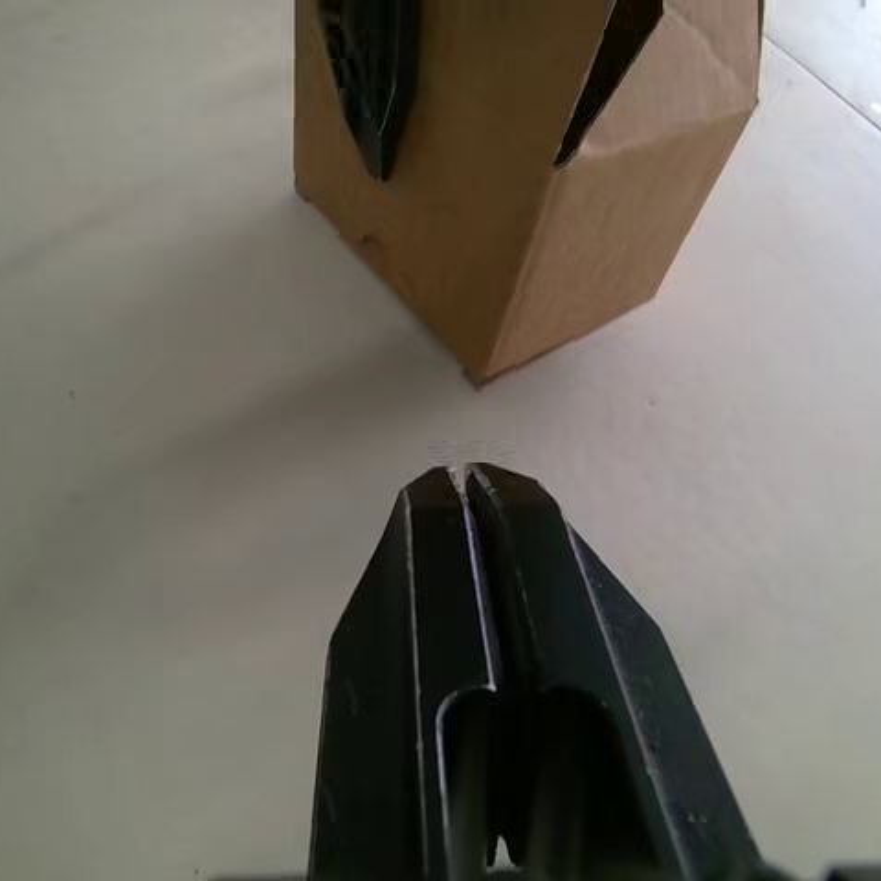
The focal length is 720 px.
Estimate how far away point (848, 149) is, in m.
0.256
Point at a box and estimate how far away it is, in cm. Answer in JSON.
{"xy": [527, 166], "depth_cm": 14.2}
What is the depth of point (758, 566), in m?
0.177
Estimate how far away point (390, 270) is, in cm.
19.9
